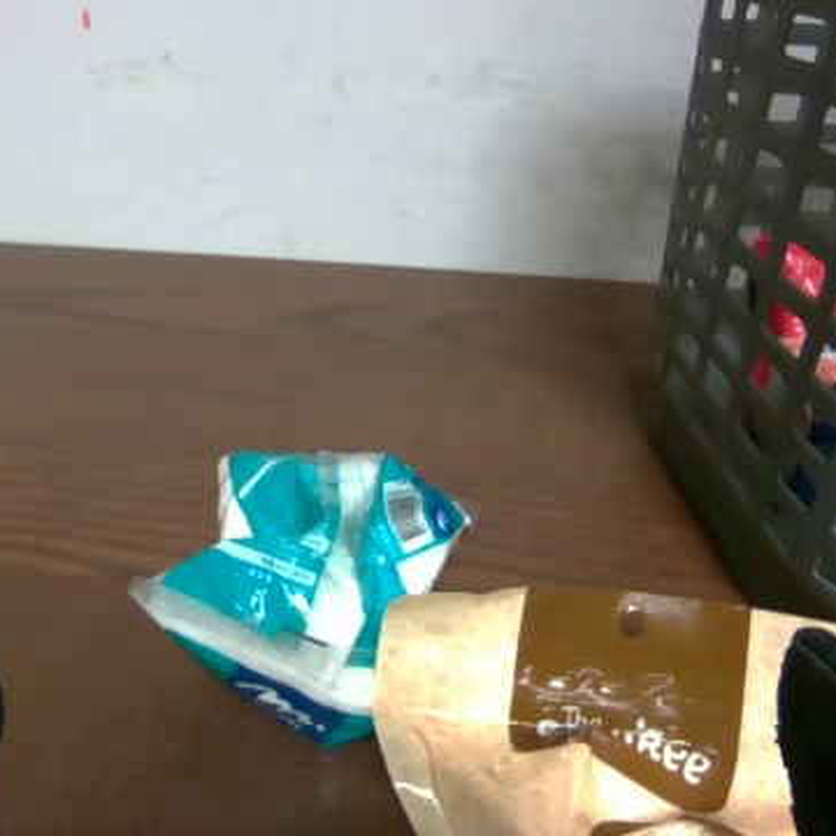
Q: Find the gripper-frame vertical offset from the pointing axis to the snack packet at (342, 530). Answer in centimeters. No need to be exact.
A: 8cm down
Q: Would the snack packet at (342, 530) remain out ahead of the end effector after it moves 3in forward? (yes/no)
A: yes
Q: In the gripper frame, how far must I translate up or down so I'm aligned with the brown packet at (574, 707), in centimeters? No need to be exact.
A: 11cm down
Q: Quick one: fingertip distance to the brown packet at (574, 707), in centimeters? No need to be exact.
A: approximately 16cm
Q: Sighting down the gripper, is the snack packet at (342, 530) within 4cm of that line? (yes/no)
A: no
